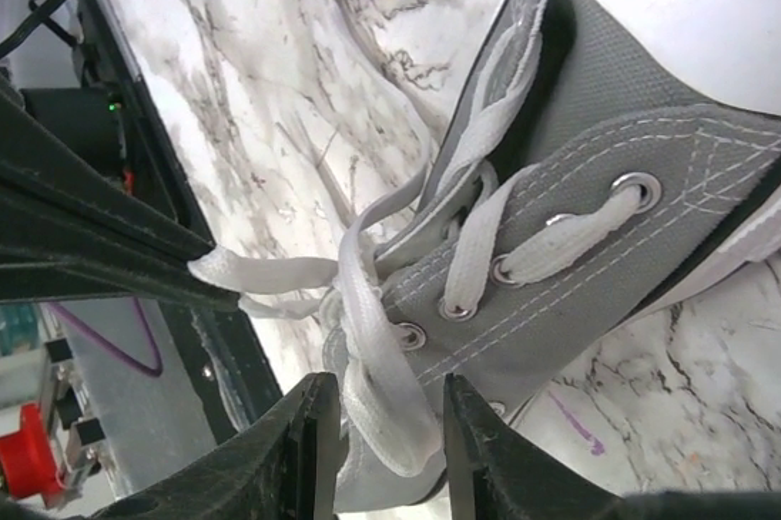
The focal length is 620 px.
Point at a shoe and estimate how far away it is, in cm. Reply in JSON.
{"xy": [690, 93], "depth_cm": 11.0}
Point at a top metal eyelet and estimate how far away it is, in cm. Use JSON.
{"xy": [644, 181], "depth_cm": 12.0}
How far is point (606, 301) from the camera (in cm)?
13.9
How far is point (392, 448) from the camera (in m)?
0.161
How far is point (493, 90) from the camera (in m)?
0.135
